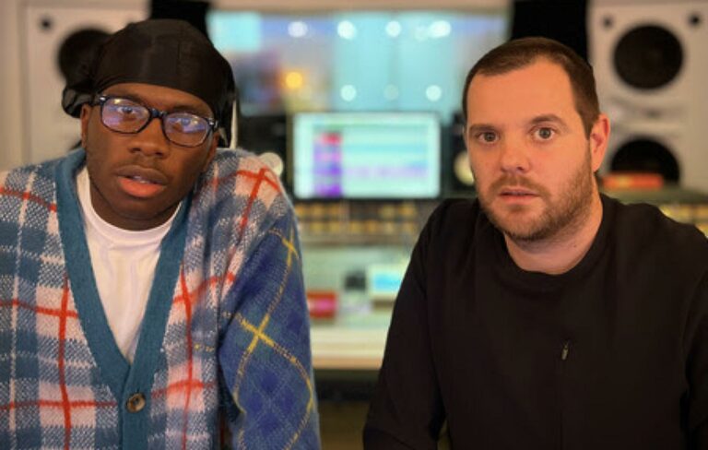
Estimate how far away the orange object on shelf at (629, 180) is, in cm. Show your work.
Edges: (602, 182), (664, 180)
Physical span ≈ 18.0 cm
Span in the image = √((664 - 602)² + (182 - 180)²) = 62 px
Focal length ≈ 800 px
Distance from the camera = focal length × physical span / span in the image = 800 × 18.0 / 62 = 232.3 cm
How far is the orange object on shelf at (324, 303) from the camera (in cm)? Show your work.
Edges: (307, 304), (338, 304)
Physical span ≈ 9.0 cm
Span in the image = 338 - 307 = 31 px
Distance from the camera = focal length × physical span / span in the image = 800 × 9.0 / 31 = 232.3 cm
